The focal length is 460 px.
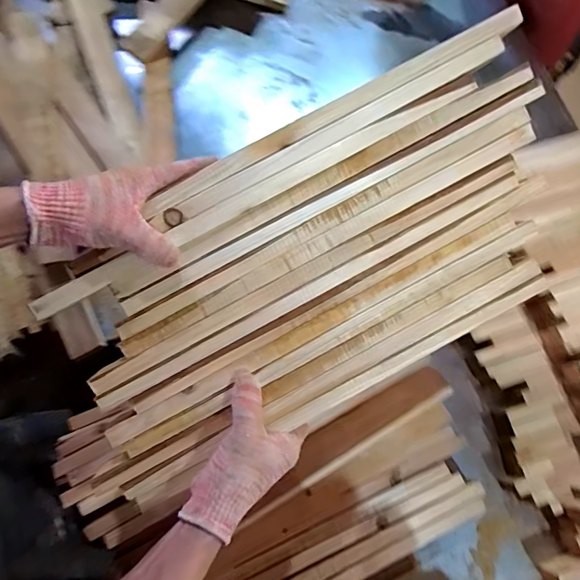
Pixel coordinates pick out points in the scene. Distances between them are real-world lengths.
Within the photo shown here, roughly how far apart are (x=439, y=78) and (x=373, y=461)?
1.652 feet

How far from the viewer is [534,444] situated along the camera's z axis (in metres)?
0.68

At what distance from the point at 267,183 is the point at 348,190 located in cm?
8.4

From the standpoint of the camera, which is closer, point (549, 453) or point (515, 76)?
point (515, 76)

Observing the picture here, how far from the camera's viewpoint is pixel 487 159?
0.49 m

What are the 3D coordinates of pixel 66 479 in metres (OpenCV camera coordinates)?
(-0.294, 0.248, 0.600)

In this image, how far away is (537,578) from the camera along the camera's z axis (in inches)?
26.65

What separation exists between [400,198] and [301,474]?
1.261 ft

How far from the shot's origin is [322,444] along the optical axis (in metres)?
0.64

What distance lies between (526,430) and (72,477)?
0.65 metres

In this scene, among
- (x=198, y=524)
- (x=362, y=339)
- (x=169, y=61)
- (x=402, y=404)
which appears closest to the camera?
(x=198, y=524)

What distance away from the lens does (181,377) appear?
1.528ft

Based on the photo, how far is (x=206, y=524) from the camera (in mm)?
417

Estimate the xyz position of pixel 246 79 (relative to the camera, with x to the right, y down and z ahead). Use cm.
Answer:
(-8.3, -40.0, 87.1)

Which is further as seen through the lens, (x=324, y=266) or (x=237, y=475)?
(x=324, y=266)

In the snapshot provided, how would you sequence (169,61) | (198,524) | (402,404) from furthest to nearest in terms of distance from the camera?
(169,61) > (402,404) > (198,524)

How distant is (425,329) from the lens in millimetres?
489

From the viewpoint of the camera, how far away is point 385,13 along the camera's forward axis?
91.9 cm

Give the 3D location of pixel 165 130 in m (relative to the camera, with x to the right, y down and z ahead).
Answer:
(-0.221, -0.283, 0.812)

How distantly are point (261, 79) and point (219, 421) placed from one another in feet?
2.19

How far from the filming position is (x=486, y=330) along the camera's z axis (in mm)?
721

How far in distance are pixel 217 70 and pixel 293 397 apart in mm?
667

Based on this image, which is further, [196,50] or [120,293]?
[196,50]
